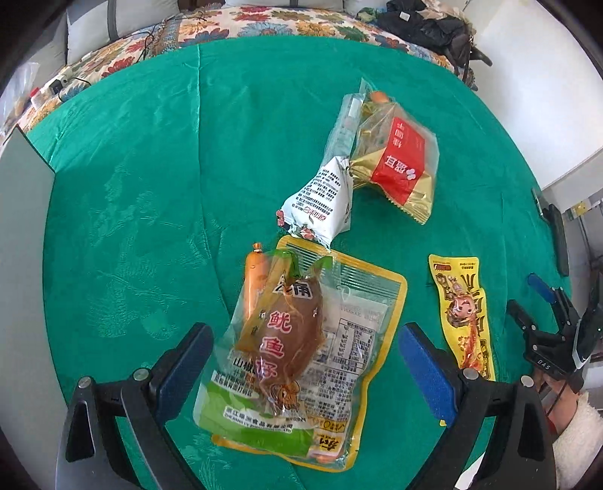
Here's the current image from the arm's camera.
Pixel (488, 254) vs the white packet: is the first one nearer the camera? Answer: no
Give a pixel on a brown squid pack, and its distance along the optical axis in cm. Answer: (286, 339), 11.2 centimeters
Can you tell how far the orange sausage at (255, 279) is from the camera in cm? Leave out the unit. Answer: 14.5
Give a pixel on a long yellow strip pack, and its distance along the optical axis in cm. Answer: (465, 313), 18.1 centimeters
